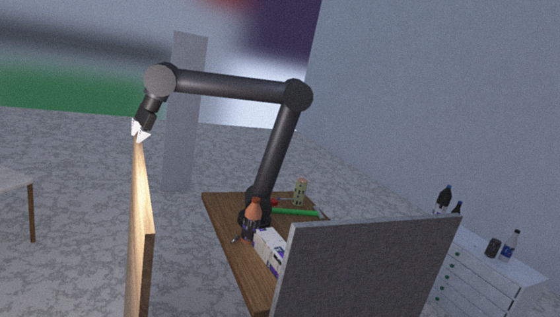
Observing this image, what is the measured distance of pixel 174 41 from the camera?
268.9 cm

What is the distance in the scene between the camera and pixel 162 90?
3.553ft

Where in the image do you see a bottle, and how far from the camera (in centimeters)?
(251, 221), 116.5 centimeters

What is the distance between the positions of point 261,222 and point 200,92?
1.804 feet

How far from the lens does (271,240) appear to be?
3.698ft

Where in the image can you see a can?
[299, 191]

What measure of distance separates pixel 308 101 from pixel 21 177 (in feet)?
6.310

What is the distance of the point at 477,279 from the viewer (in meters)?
2.131

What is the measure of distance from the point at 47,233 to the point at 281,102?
208.7 centimetres

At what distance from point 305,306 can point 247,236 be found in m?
0.426

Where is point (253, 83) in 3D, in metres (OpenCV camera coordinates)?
(-0.090, -0.259, 1.123)

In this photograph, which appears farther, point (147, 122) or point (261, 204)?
point (261, 204)

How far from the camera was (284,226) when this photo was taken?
136.8cm

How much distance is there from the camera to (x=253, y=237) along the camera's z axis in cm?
118.2

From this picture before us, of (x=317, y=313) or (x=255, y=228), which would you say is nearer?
(x=317, y=313)

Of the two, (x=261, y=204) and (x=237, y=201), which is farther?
(x=237, y=201)

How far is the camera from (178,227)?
2.638m

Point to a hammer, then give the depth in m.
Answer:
(300,212), 1.474 m

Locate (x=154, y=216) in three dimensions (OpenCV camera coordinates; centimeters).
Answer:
(-104.7, 48.6, 270.9)

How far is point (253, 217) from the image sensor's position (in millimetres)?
1160
